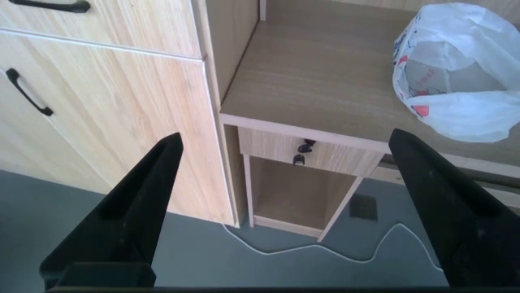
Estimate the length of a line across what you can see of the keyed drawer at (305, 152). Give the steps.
Real size ≈ 28.4 cm
Opposite edges: (240, 140), (376, 165)
Size in pixels = √((376 - 240)² + (165 - 140)²) = 138 px
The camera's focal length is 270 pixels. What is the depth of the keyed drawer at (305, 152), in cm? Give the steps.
Depth = focal length · real size / size in pixels = 270 · 28.4 / 138 = 55.6 cm
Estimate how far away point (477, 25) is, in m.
0.547
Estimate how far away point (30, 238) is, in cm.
106.1
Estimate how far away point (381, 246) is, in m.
1.061
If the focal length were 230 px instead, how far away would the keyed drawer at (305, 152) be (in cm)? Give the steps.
Depth = focal length · real size / size in pixels = 230 · 28.4 / 138 = 47.3 cm
